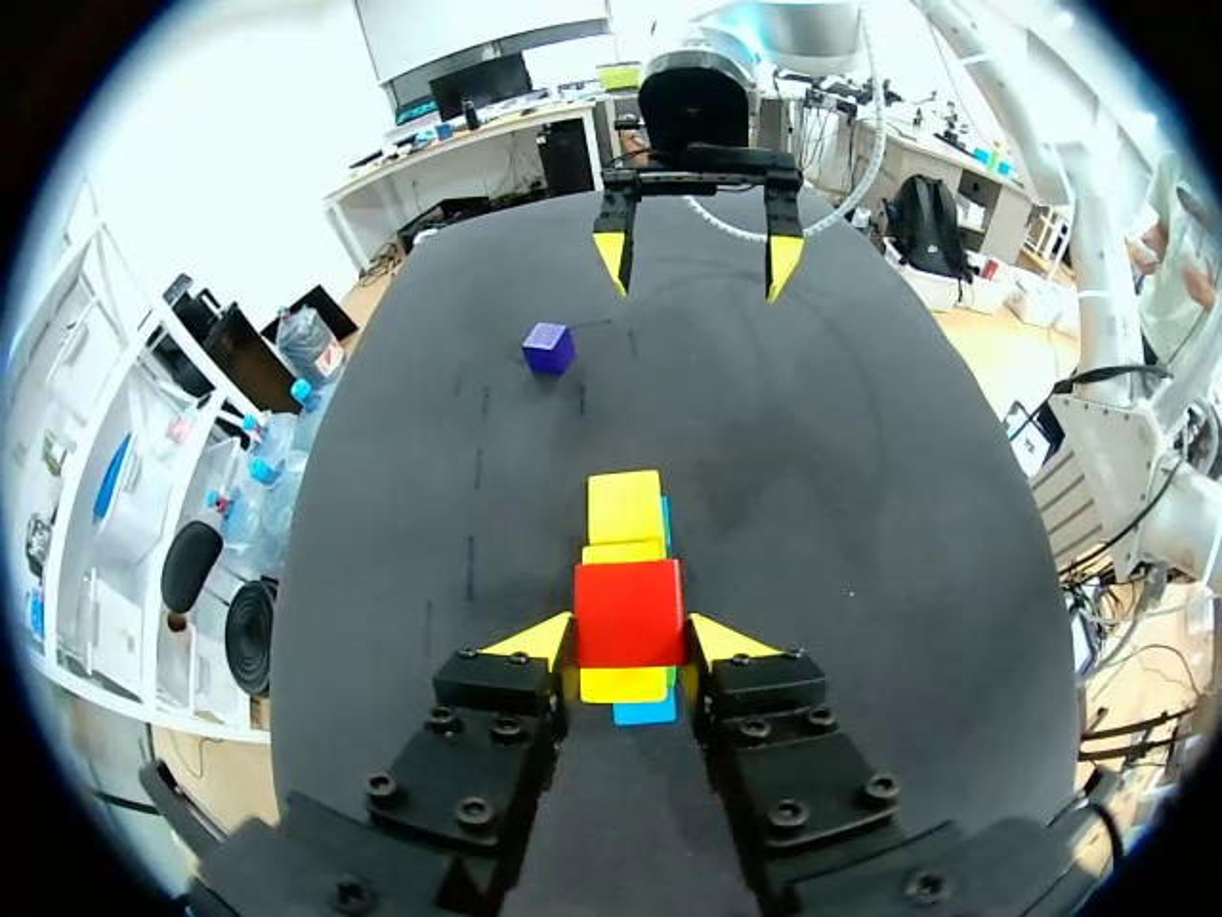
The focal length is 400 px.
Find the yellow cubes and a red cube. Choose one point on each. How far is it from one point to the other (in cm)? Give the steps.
Yellow cubes: at (625, 505), depth ≈ 16.5 cm
Red cube: at (631, 612), depth ≈ 10.7 cm
Offset in the image plane ≈ 2.5 cm
Depth offset = 16.5 - 10.7 = 5.8 cm
Straight-line distance = sqrt(offset in the image plane^2 + depth offset^2) = sqrt(2.5^2 + 5.8^2) = 6.3 cm
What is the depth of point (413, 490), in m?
0.290
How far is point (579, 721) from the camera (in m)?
0.197
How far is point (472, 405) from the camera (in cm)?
32.7
